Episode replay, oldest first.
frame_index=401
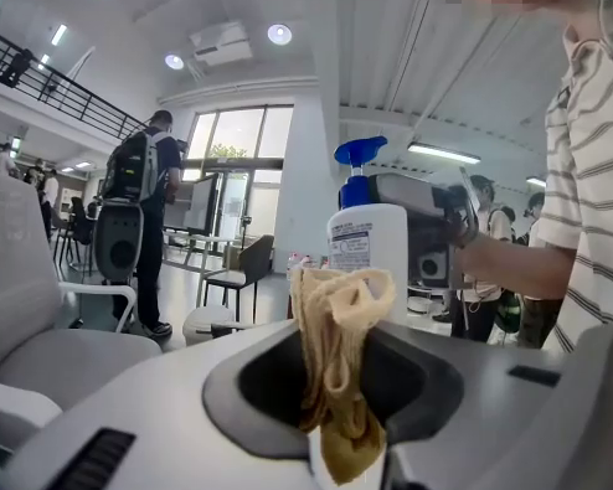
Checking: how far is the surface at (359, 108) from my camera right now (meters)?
2.05

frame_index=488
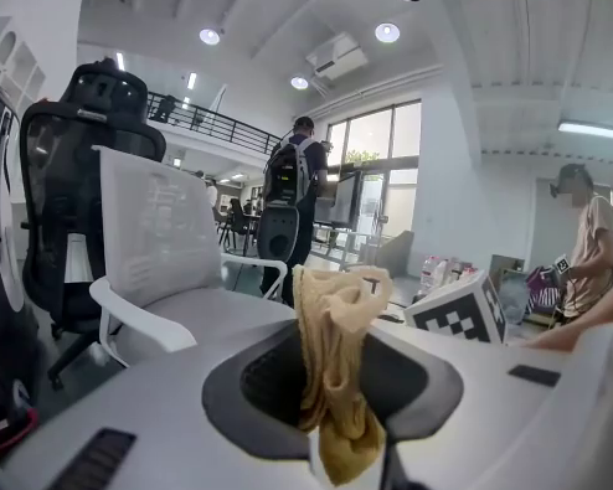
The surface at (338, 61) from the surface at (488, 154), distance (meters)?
4.25

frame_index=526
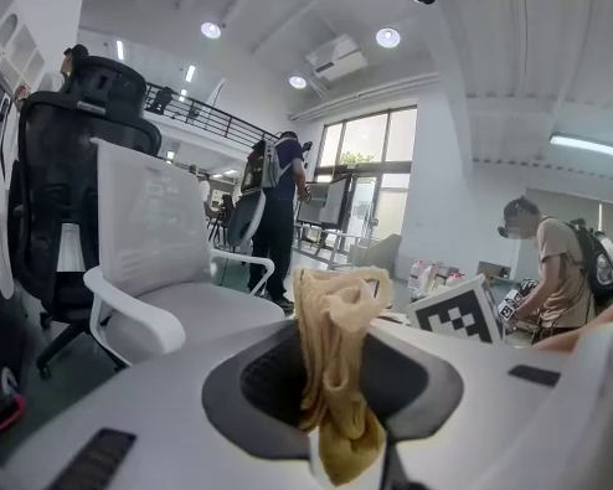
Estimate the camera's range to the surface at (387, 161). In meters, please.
4.27

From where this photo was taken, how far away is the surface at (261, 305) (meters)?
0.70

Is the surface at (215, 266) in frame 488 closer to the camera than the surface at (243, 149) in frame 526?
yes

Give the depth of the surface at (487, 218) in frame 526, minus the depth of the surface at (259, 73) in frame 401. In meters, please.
-1.13

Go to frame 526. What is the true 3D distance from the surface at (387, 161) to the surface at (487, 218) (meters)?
2.71

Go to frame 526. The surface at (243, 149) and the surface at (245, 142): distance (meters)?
0.33

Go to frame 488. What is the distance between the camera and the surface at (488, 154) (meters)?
2.41

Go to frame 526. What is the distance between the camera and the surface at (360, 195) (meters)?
4.91

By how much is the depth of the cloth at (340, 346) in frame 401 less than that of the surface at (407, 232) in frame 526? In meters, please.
3.67

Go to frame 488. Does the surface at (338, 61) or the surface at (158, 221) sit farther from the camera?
surface at (338, 61)

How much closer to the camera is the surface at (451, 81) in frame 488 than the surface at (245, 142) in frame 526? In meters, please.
4.22

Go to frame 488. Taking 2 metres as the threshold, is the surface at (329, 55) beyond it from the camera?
yes

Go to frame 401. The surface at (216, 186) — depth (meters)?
1.28

